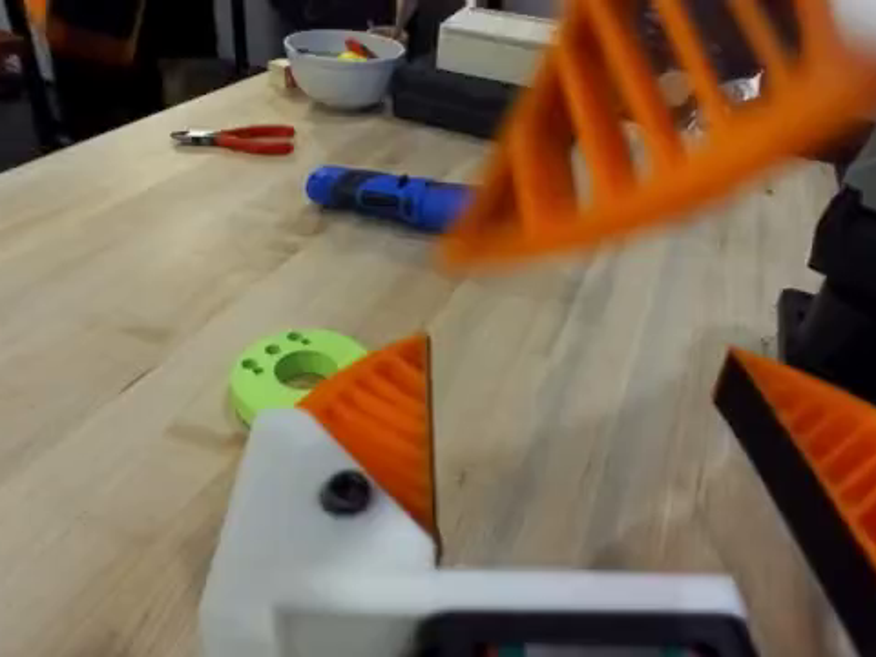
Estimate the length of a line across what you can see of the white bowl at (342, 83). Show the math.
True size ≈ 12.0 cm
Opposite edges: (292, 69), (393, 69)
Size in the image = 393 - 292 = 101 px
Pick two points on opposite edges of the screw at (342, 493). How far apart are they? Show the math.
True size ≈ 1.0 cm
Opposite edges: (320, 493), (371, 493)
Size in the image = 371 - 320 = 51 px
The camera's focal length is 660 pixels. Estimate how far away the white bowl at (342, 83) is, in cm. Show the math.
Distance from the camera = focal length · true size / size in the image = 660 · 12.0 / 101 = 78.4 cm
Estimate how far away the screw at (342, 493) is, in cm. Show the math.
Distance from the camera = focal length · true size / size in the image = 660 · 1.0 / 51 = 12.9 cm
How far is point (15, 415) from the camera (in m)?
0.378
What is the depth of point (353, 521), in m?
0.128
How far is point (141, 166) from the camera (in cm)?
65.6
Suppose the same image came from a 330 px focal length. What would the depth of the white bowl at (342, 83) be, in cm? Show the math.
Distance from the camera = focal length · true size / size in the image = 330 · 12.0 / 101 = 39.2 cm
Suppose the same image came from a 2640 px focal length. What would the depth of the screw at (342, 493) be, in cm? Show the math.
Distance from the camera = focal length · true size / size in the image = 2640 · 1.0 / 51 = 51.8 cm
